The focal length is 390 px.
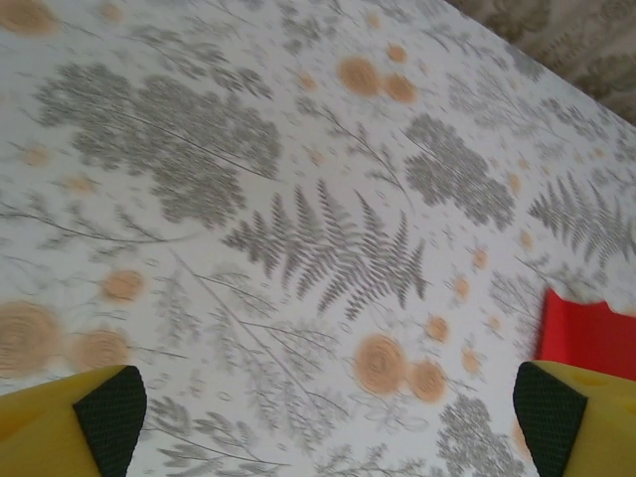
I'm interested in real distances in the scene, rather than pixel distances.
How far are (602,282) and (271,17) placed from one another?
39.8 centimetres

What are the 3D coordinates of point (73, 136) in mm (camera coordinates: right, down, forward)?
(-154, -64, 238)

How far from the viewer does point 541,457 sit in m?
0.08

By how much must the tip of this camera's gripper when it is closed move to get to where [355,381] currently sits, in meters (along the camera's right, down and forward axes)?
(0.021, 0.062, 0.169)

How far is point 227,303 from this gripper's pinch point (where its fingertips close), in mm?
164

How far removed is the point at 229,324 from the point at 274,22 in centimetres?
24.5

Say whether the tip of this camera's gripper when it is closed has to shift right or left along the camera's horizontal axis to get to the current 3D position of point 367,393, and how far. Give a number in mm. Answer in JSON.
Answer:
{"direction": "right", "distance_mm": 29}

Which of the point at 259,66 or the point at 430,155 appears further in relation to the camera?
the point at 430,155

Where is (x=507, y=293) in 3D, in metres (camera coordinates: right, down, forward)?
(0.160, 0.047, 0.332)

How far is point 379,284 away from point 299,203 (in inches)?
3.32

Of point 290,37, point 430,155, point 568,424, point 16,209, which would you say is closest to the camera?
point 568,424

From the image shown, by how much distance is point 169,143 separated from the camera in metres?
0.26

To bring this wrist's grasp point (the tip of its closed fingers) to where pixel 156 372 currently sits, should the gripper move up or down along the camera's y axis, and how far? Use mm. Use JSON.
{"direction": "down", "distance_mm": 42}

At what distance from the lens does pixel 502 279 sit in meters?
0.33

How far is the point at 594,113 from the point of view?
0.46 m

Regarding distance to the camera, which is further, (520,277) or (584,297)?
(584,297)

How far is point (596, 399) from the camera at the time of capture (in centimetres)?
6.9

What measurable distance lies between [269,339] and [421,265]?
134 millimetres

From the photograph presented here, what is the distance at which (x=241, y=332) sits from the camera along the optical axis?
244mm

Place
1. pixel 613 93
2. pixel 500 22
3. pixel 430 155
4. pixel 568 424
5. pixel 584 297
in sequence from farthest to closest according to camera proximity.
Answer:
pixel 613 93, pixel 500 22, pixel 584 297, pixel 430 155, pixel 568 424

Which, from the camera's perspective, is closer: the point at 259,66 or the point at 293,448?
the point at 293,448

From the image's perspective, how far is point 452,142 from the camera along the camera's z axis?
35.6 centimetres

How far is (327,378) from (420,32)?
335 mm

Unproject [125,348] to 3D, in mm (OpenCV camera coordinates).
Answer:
(-111, 62, 218)

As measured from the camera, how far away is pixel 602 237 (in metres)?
0.40

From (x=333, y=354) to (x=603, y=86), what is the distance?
0.46m

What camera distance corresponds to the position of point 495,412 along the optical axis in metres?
0.30
